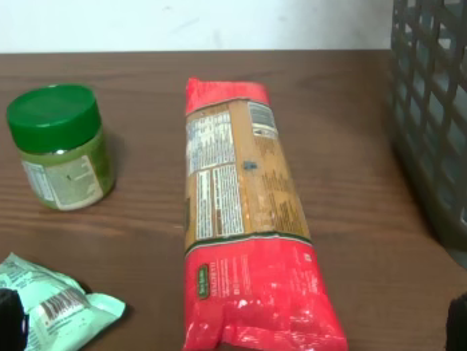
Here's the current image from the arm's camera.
Image-space vertical direction of the pale green pouch relative to the green-lidded jar: up or down? Answer in JSON.
Answer:
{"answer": "down"}
Is the green-lidded jar narrow enough for a 4 in grip? Answer in JSON.
Answer:
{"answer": true}
Must the green-lidded jar go left or right to be in the horizontal centre of the picture? Answer in JSON.
Answer:
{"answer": "right"}
If we moved the pale green pouch instead of the camera, which way sideways would it need to go to be horizontally centred in the photo? Answer in JSON.
Answer:
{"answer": "right"}
